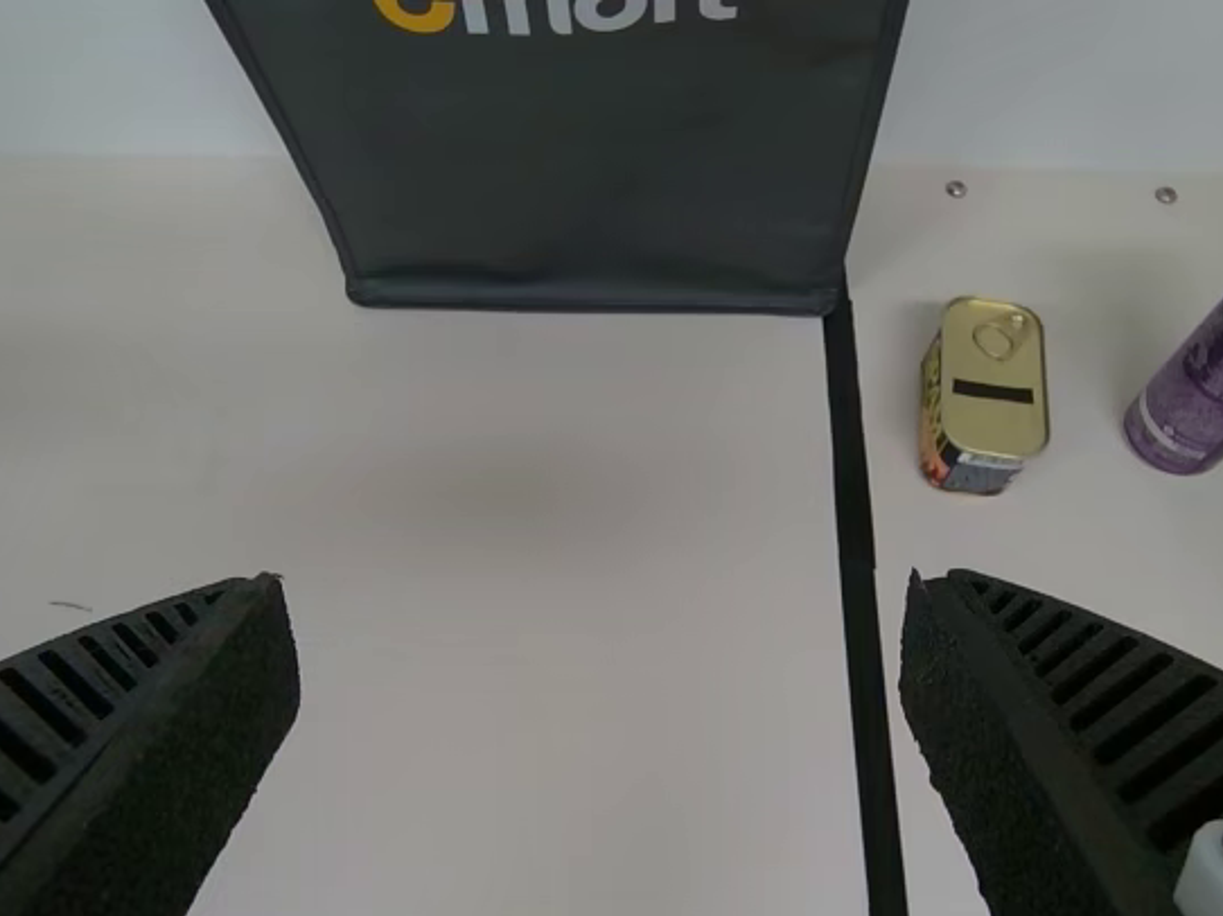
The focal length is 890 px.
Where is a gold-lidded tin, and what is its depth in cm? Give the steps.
Position in the image: (984, 371)
Edges: (984, 301), (984, 492)
Apparent size = 492 - 301 = 191 px
Actual size ≈ 10.6 cm
Distance = focal length * actual size / apparent size = 890 * 10.6 / 191 = 49.4 cm
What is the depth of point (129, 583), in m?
0.460
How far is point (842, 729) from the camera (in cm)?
43.4
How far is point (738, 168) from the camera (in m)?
0.445
